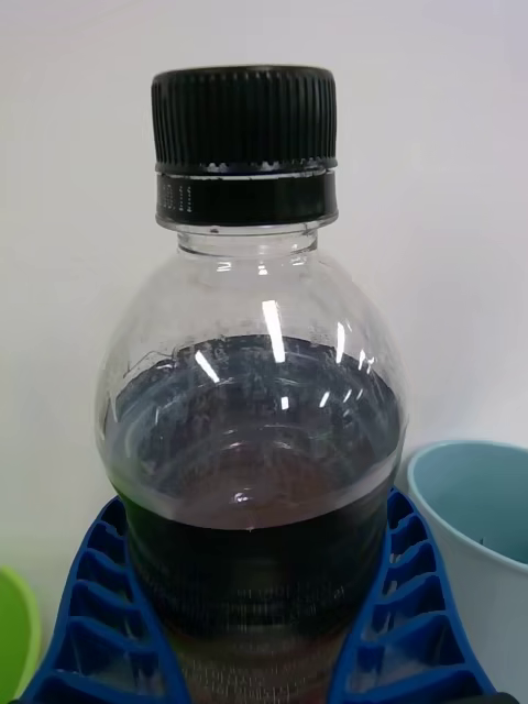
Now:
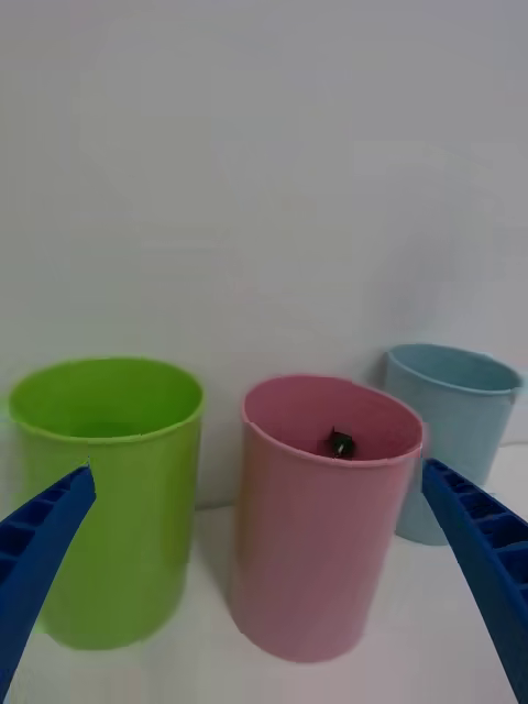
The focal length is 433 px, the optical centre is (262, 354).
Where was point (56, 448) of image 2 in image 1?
out of view
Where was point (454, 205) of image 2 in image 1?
[500, 232]
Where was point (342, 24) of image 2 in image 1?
out of view
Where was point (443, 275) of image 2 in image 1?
[488, 340]
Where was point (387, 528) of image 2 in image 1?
out of view
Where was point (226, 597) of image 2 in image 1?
out of view
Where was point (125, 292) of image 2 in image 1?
out of view
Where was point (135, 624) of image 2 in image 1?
out of view
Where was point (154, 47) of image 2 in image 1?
out of view
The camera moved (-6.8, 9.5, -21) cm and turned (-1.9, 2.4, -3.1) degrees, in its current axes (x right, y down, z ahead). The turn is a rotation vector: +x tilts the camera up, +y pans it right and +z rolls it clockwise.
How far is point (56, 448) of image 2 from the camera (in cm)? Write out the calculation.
In image 1: out of view, so can't triangulate
Depth by eye ~ 30.8 cm
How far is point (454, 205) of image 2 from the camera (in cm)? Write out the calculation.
In image 1: (500, 232)
Lens distortion: small
Without the rotation = (500, 232) rotated by (1.9, -2.4, 3.1) degrees = (485, 232)
Parallax in x = 485 - 454 = 31 px
Pixels from centre = 485 - 262 = 223 px
Depth = (focal length * move right - pixels from centre * move ahead) / parallax = (433 * (-6.8) - 223 * (-21)) / 31 = (-2944.4 - (-4683)) / 31 = 1738.6 / 31 = 56.1 cm
